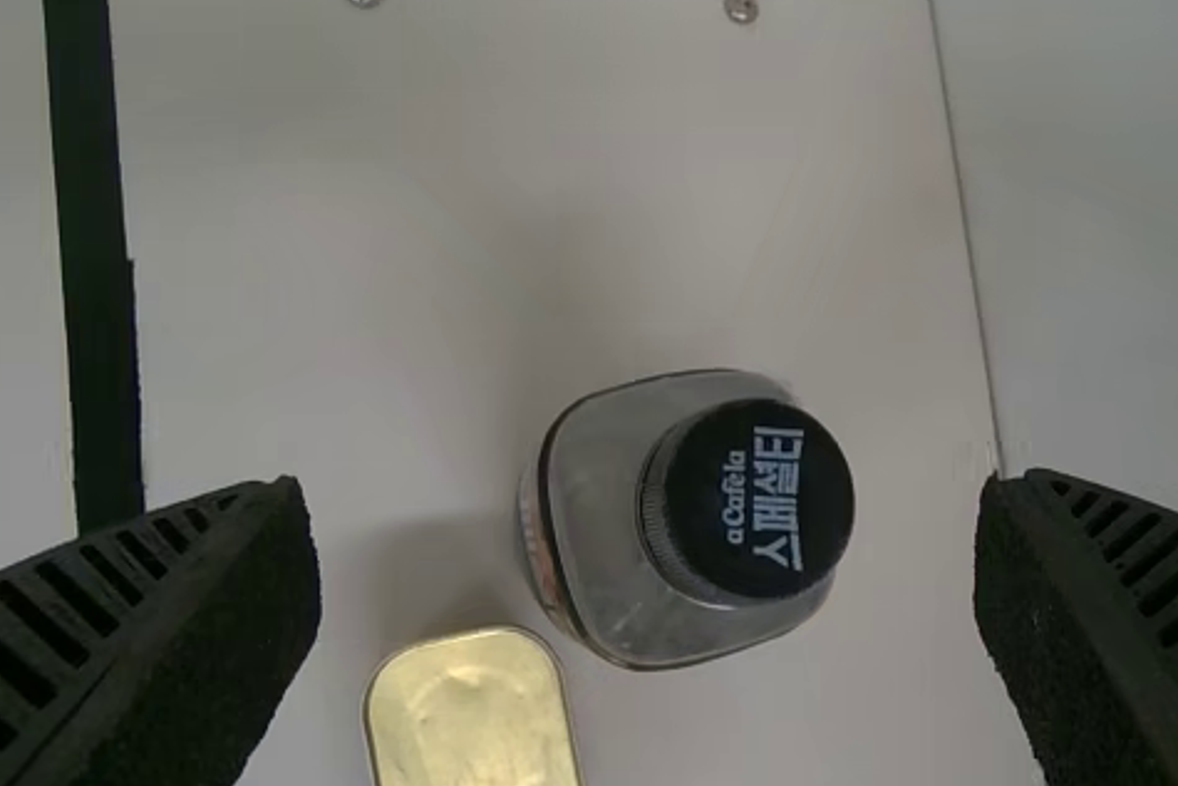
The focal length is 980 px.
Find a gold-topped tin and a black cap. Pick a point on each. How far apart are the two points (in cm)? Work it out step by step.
Gold-topped tin: at (469, 727), depth ≈ 26.9 cm
Black cap: at (745, 502), depth ≈ 18.0 cm
Offset across the image ≈ 10.0 cm
Depth offset = 26.9 − 18.0 = 8.9 cm
Distance = √(offset across the image² + depth offset²) = √(10.0² + 8.9²) = 13.4 cm
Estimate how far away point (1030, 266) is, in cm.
36.3
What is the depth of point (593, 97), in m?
0.36
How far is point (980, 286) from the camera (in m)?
0.39
